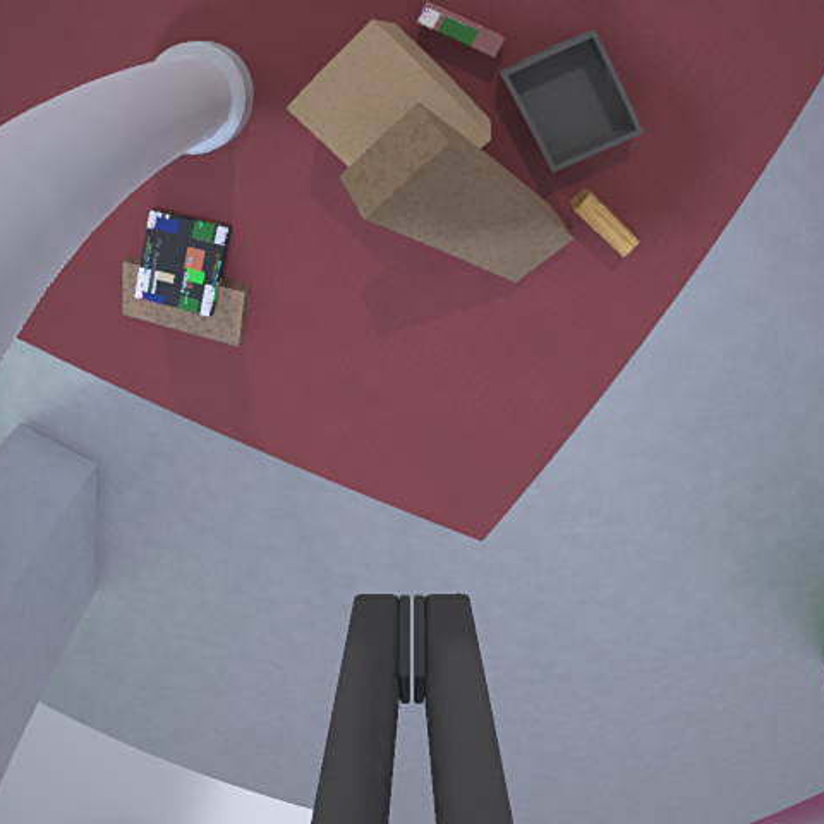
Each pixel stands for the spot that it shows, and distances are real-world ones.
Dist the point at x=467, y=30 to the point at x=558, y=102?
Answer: 8.4 cm
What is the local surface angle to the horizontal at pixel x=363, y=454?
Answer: 0 degrees
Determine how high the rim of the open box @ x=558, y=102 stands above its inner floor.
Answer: 2.6 cm
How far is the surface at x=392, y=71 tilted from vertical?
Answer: 90 degrees
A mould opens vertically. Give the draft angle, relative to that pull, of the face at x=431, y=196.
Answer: 42 degrees
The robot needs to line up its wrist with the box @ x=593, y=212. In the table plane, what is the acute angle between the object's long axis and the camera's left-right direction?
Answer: 38 degrees
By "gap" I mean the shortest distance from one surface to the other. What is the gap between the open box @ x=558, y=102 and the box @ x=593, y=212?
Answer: 2.8 cm
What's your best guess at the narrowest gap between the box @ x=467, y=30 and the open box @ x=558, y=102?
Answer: 1.0 cm
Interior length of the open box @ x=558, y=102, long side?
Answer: 7.1 cm
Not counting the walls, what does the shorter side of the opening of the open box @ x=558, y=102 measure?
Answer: 6.3 cm
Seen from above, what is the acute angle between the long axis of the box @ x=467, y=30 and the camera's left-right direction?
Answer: 25 degrees
